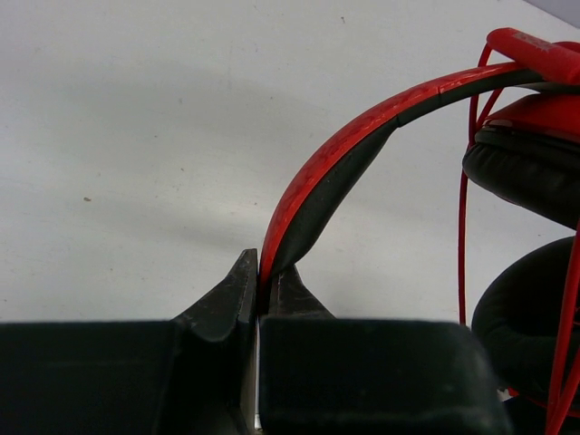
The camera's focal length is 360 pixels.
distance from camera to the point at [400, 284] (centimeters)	49.1
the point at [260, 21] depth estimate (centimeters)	46.0
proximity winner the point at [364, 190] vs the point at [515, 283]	point at [515, 283]
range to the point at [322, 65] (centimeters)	48.2
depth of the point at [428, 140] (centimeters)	52.5
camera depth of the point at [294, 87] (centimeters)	46.7
